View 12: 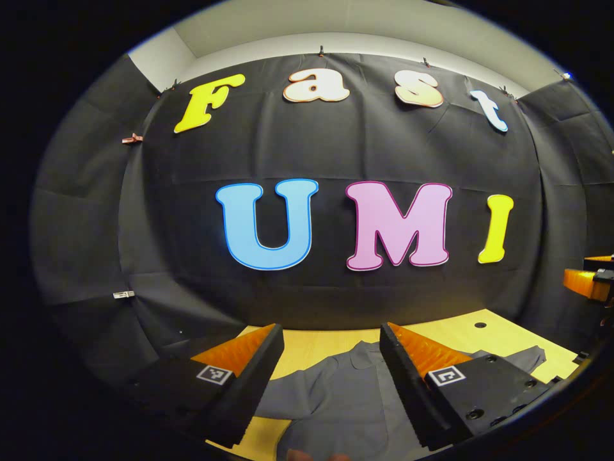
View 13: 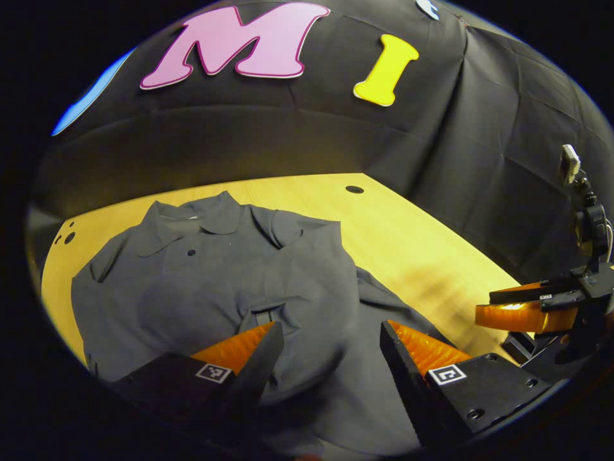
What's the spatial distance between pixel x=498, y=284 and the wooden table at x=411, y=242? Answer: Looks like 27.8 centimetres.
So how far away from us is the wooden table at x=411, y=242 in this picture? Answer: 42.1 centimetres.
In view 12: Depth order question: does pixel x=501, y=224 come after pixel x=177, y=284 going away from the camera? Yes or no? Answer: No
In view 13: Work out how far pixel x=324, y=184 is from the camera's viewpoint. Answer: Pixel x=324, y=184 sits about 57.7 centimetres away.
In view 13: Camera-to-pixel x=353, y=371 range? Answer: About 14.4 centimetres.
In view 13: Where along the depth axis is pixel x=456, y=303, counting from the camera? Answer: Looks like 26.2 centimetres.
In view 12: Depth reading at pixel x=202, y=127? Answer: Pixel x=202, y=127 sits about 61.1 centimetres away.
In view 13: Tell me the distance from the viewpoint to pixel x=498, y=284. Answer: Looks like 32.1 centimetres.
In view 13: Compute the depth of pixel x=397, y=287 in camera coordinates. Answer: 29.2 centimetres or so.
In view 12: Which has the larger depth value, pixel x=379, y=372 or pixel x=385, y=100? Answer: Pixel x=385, y=100 is the farther one.
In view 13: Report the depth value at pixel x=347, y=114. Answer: About 46.8 centimetres.
